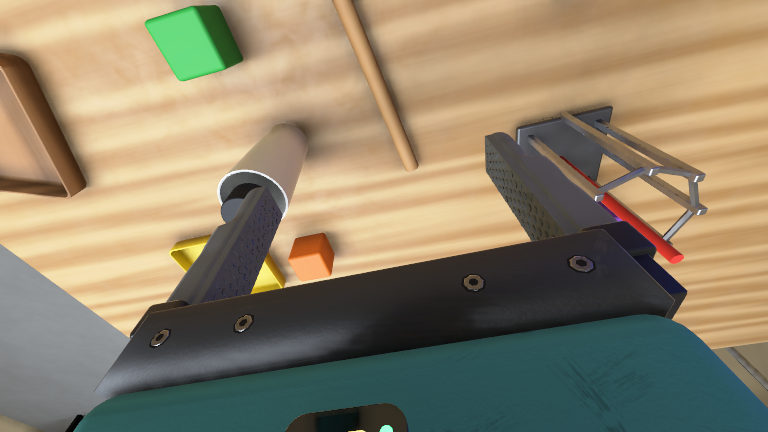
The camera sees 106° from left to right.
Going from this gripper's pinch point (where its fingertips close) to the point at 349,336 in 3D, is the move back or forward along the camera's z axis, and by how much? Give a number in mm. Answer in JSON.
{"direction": "back", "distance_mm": 95}

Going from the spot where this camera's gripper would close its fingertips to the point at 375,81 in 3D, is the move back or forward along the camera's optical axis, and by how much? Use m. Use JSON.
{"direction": "forward", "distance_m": 0.157}

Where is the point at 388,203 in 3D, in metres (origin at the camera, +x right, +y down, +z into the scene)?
(0.006, -0.018, 0.422)

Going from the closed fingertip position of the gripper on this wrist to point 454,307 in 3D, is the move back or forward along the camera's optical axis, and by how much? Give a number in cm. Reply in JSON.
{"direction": "back", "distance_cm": 9.6}

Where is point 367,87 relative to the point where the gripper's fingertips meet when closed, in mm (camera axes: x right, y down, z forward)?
(-14, -125, 177)

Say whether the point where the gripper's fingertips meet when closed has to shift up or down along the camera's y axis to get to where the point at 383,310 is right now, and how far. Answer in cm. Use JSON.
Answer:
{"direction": "down", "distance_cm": 3.8}

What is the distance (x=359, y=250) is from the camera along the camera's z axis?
0.475m

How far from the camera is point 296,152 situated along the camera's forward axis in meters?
0.312

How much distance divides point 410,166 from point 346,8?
0.176 m

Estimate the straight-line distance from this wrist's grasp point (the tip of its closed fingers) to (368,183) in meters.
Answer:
0.252

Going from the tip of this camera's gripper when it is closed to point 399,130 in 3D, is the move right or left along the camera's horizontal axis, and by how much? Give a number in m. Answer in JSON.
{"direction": "right", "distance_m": 0.022}

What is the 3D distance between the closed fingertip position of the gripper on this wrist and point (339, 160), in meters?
0.241

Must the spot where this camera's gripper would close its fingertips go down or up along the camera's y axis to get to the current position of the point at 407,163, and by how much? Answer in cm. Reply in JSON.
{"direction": "up", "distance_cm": 4.6}

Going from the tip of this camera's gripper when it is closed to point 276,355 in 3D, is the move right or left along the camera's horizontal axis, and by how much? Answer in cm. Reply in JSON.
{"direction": "left", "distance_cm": 1.7}

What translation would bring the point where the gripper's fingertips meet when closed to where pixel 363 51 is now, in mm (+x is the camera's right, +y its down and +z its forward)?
(-16, -144, 140)

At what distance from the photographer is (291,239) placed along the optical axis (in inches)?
18.00

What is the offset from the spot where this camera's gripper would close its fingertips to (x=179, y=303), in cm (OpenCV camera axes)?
(-5.8, 4.6, -6.2)

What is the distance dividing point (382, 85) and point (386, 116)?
0.108 ft

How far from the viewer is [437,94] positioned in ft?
1.099
